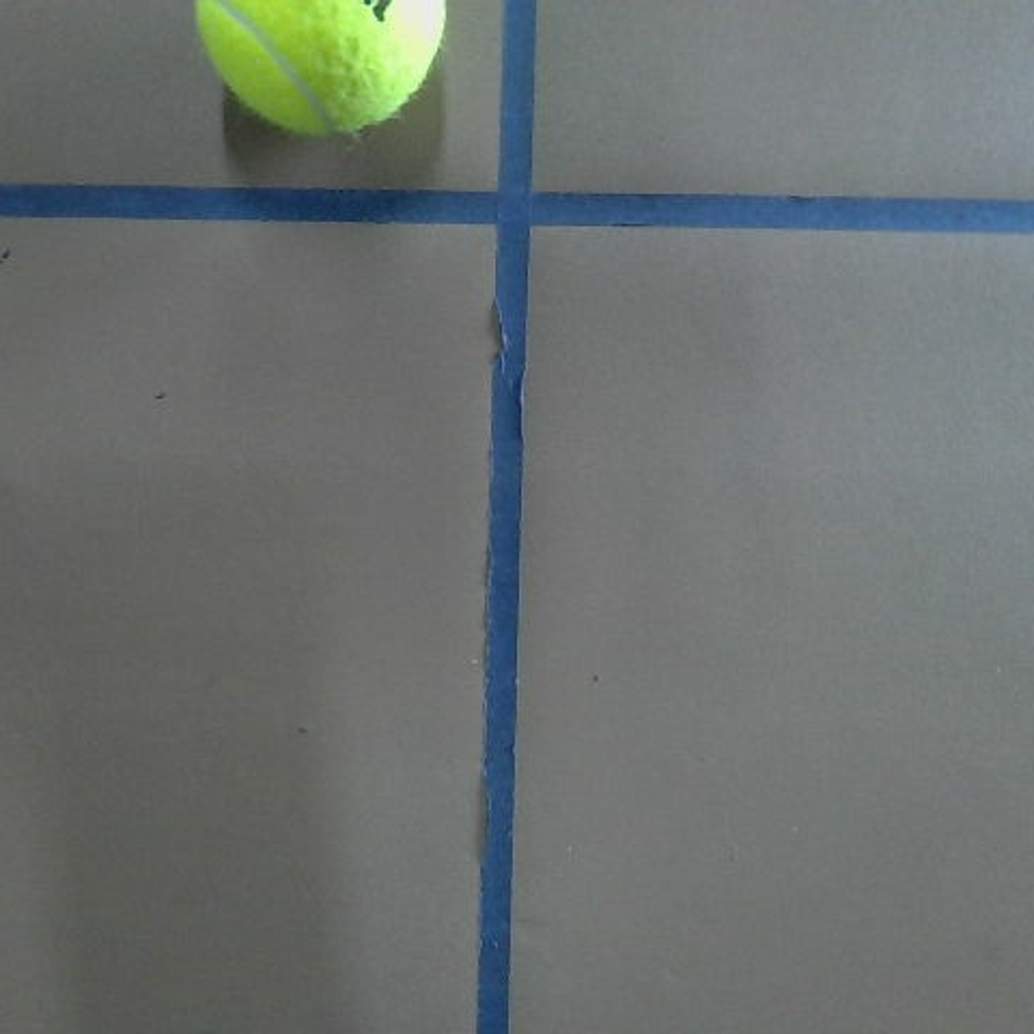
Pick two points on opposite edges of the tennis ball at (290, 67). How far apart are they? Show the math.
True span ≈ 5.7 cm
Opposite edges: (216, 67), (427, 67)
Span in the image = 427 − 216 = 211 px
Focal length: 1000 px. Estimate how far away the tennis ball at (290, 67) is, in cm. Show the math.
Depth = focal length × true span ÷ span in the image = 1000 × 5.7 ÷ 211 = 27.0 cm
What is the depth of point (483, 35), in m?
0.307
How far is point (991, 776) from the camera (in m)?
0.318
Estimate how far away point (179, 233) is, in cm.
31.2
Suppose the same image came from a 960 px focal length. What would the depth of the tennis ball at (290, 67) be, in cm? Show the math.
Depth = focal length × true span ÷ span in the image = 960 × 5.7 ÷ 211 = 25.9 cm
